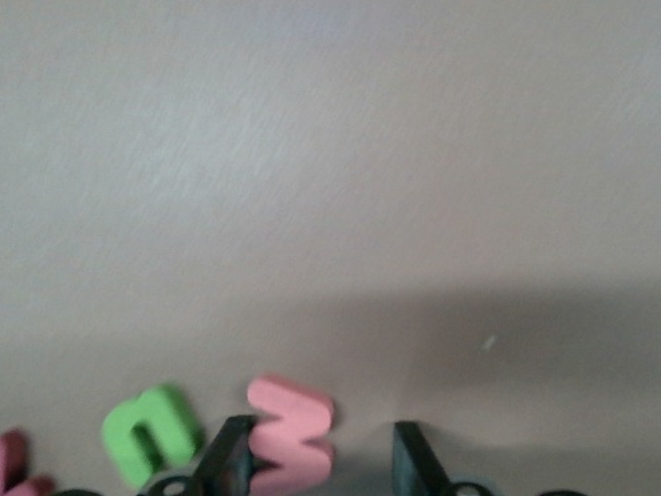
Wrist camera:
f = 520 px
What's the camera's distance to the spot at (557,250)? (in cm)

14.6 cm

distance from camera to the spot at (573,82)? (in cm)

14.4 cm

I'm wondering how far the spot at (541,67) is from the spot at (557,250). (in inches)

2.1 in

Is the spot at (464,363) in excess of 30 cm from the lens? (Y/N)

N

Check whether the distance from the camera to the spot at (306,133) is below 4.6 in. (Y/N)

N

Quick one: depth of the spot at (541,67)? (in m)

0.145 m

